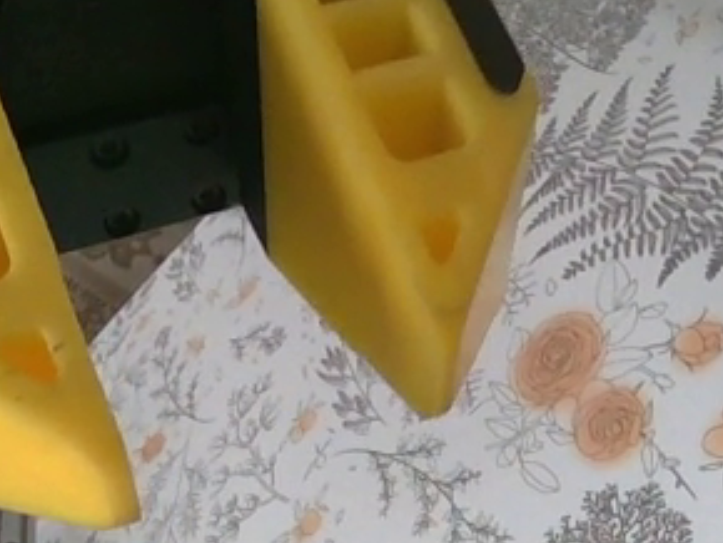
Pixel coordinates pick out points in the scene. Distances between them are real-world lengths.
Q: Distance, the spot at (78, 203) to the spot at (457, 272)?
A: 8.2 centimeters.
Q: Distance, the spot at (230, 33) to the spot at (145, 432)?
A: 45.3 centimeters.
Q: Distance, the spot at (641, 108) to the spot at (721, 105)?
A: 3.9 centimeters.
